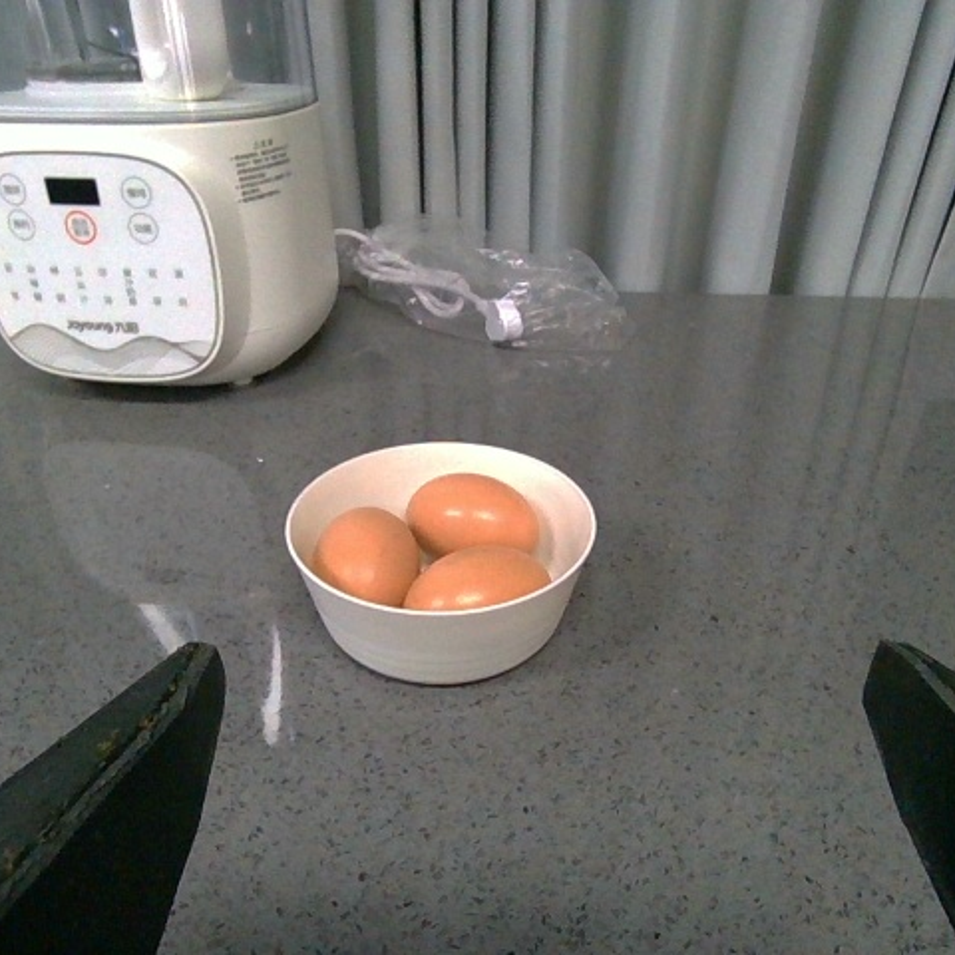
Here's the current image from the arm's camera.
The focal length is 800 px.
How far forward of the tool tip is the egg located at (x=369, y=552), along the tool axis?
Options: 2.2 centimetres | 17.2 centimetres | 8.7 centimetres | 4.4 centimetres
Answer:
17.2 centimetres
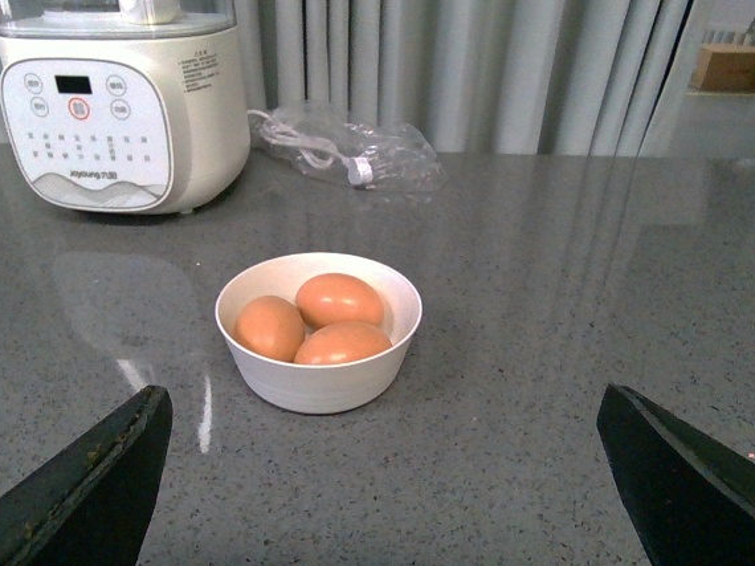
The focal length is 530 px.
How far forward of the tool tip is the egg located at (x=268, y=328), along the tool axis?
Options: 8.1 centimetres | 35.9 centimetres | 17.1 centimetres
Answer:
17.1 centimetres
